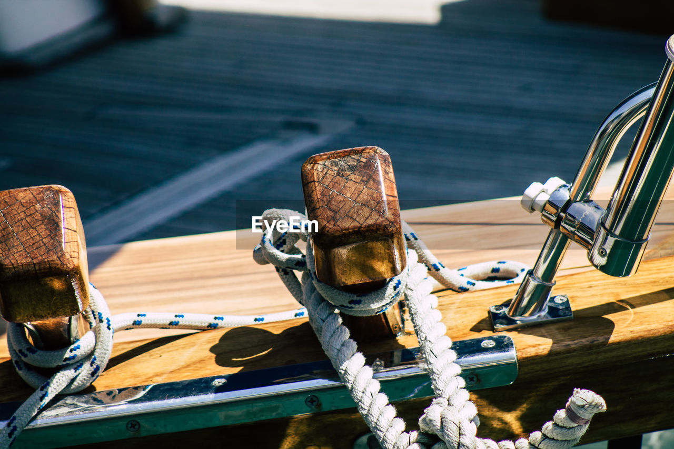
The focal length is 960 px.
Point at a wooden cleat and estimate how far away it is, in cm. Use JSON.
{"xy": [356, 227], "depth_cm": 74.2}
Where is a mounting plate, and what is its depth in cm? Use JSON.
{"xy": [544, 317], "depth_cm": 87.9}
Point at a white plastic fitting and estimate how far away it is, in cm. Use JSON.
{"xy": [539, 194], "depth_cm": 86.1}
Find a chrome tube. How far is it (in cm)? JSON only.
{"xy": [578, 192], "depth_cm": 84.5}
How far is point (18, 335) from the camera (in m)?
0.82
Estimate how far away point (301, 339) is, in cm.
89.2
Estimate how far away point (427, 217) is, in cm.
131.7
